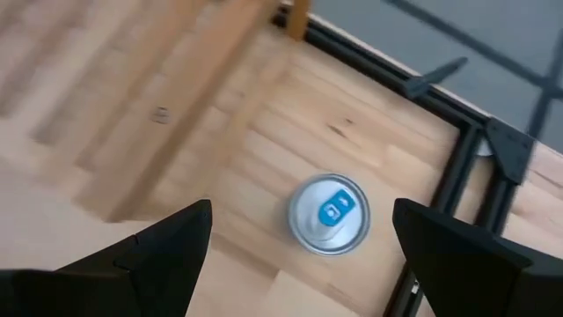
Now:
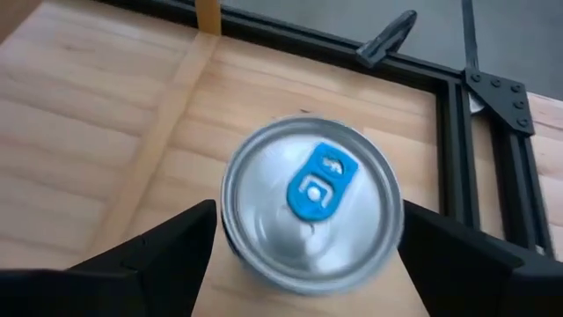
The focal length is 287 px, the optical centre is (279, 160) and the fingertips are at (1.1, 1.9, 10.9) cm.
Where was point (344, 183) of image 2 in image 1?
[346, 211]
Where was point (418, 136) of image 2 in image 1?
[430, 161]
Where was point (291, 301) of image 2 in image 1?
[308, 252]
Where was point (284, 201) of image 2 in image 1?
[316, 213]
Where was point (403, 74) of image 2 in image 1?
[437, 109]
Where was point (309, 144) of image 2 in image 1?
[336, 188]
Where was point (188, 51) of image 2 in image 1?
[274, 51]
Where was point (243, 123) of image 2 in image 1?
[298, 118]
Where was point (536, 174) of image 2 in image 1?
[507, 211]
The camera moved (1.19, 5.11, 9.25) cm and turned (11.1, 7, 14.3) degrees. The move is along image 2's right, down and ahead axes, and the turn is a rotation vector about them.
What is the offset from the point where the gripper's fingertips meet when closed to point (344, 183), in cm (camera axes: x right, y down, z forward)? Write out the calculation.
In image 1: (346, 211)
Lens distortion: small
Without the rotation = (346, 211) rotated by (-11.1, -7, -14.3) degrees = (330, 254)
Parallax in y = 254 − 183 = 71 px
Pixels from centre = 254 − 160 = 94 px
Depth = (focal length × move down − pixels from centre × move ahead) ÷ parallax = (287 × 5.11 − 94 × 9.25) ÷ 71 = (1466.57 − 869.5) ÷ 71 = 597.07 ÷ 71 = 8.4 cm
Right of the camera = (x − centre x) × depth ÷ focal length = (344 − 279) × 8.4 ÷ 287 = 1.9 cm
Down from the camera = (y − centre y) × depth ÷ focal length = (183 − 160) × 8.4 ÷ 287 = 0.7 cm
Offset = (right, down, depth) − fingertips = (1.9, 0.7, 8.4) − (1.1, 1.9, 10.9) = (0.8, -1.2, -2.5) cm
Is that point where the fingertips would close? no
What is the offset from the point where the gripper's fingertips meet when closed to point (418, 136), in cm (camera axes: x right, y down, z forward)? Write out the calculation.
In image 1: (430, 161)
Lens distortion: small
Without the rotation = (430, 161) rotated by (-11.1, -7, -14.3) degrees = (391, 183)
Parallax in y = 183 − 136 = 47 px
Pixels from centre = 183 − 160 = 23 px
Depth = (focal length × move down − pixels from centre × move ahead) ÷ parallax = (287 × 5.11 − 23 × 9.25) ÷ 47 = (1466.57 − 212.75) ÷ 47 = 1253.82 ÷ 47 = 26.7 cm
Right of the camera = (x − centre x) × depth ÷ focal length = (418 − 279) × 26.7 ÷ 287 = 12.9 cm
Down from the camera = (y − centre y) × depth ÷ focal length = (136 − 160) × 26.7 ÷ 287 = -2.2 cm
Offset = (right, down, depth) − fingertips = (12.9, -2.2, 26.7) − (1.1, 1.9, 10.9) = (11.8, -4.1, 15.8) cm
Is that point where the fingertips would close? no
